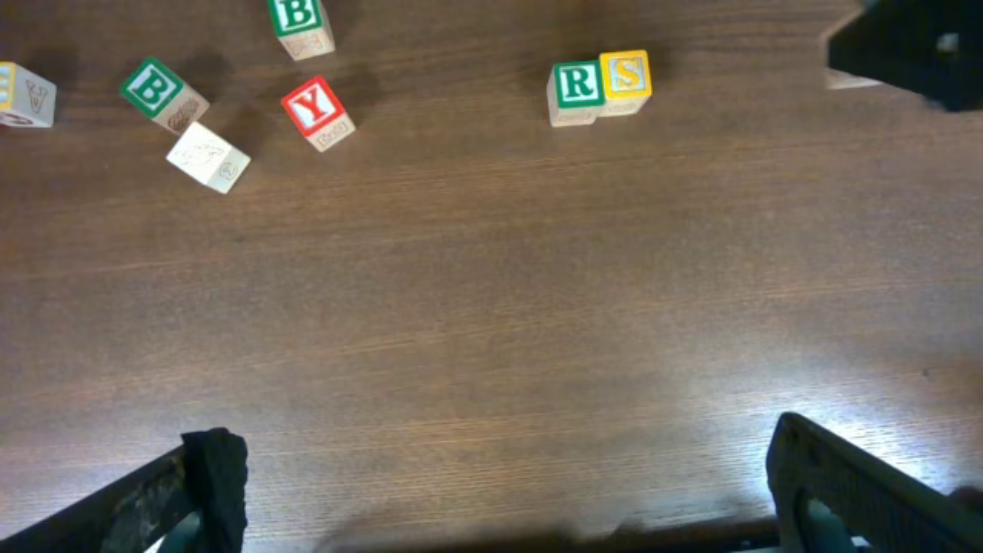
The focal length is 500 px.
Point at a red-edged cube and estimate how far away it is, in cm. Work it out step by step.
Location: (312, 105)
Edge pixels: (298, 128), (338, 102)
Span in the image = sqrt((338 - 298)^2 + (128 - 102)^2) = 48 px
Physical span: about 2.9 cm
Depth = focal length * physical span / span in the image = 500 * 2.9 / 48 = 30.2 cm
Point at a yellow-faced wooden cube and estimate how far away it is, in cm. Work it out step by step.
Location: (625, 76)
Edge pixels: (625, 51), (625, 114)
Span in the image = 114 - 51 = 63 px
Physical span: about 3.8 cm
Depth = focal length * physical span / span in the image = 500 * 3.8 / 63 = 30.2 cm
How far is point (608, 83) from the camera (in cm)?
31.3
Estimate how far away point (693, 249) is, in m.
0.339
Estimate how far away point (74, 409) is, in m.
0.322
